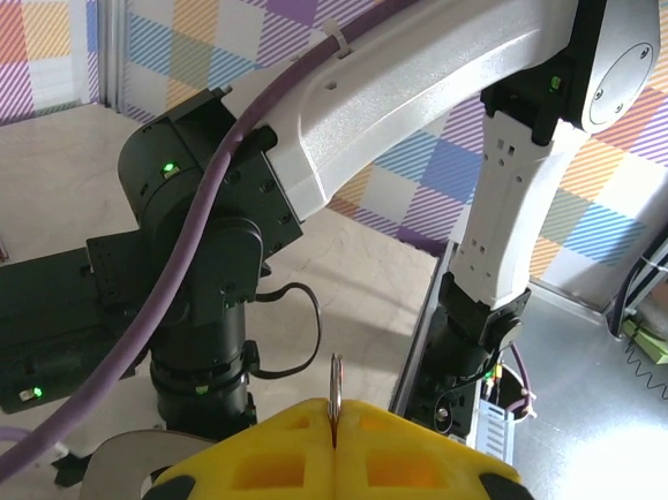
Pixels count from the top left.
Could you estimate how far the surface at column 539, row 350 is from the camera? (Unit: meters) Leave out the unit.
0.639
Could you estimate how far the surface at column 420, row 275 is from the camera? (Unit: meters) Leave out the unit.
0.709
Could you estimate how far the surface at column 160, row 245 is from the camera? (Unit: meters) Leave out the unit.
0.189
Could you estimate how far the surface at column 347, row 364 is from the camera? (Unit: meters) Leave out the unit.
0.517
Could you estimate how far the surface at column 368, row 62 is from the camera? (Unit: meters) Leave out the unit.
0.204
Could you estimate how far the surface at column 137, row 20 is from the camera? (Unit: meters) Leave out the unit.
0.844
